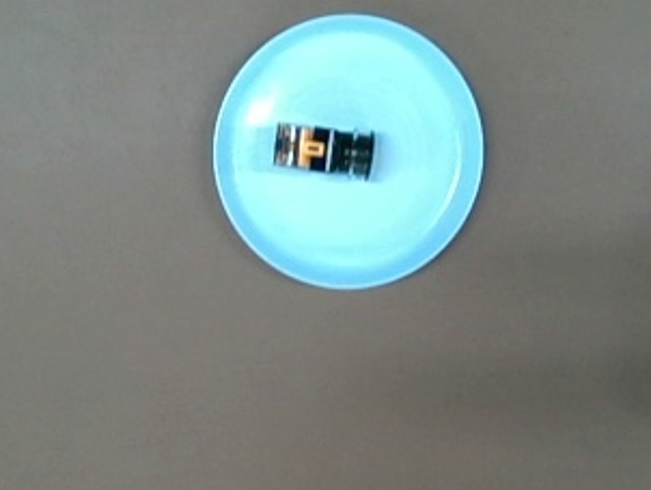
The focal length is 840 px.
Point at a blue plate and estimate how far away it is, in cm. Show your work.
Pixel: (339, 72)
Edges: (348, 16), (348, 288)
Apparent span = 288 - 16 = 272 px
Real span: about 18.6 cm
Distance from the camera = focal length * real span / apparent span = 840 * 18.6 / 272 = 57.4 cm
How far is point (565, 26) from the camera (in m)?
0.57
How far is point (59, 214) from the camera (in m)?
0.61
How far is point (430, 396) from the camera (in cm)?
62.1
